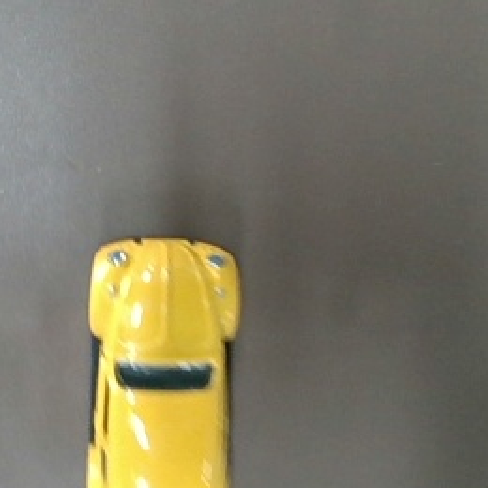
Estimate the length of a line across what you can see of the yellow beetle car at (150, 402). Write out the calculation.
Physical span ≈ 4.2 cm
Opposite edges: (93, 402), (230, 404)
Apparent span = √((230 − 93)² + (404 − 402)²) = 137 px
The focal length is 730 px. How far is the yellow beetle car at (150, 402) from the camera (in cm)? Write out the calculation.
Distance from the camera = focal length × physical span / apparent span = 730 × 4.2 / 137 = 22.4 cm
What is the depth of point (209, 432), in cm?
22.2
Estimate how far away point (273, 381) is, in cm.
24.9
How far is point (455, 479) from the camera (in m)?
0.258
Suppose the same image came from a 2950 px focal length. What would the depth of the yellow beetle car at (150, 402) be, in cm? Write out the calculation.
Distance from the camera = focal length × physical span / apparent span = 2950 × 4.2 / 137 = 90.4 cm
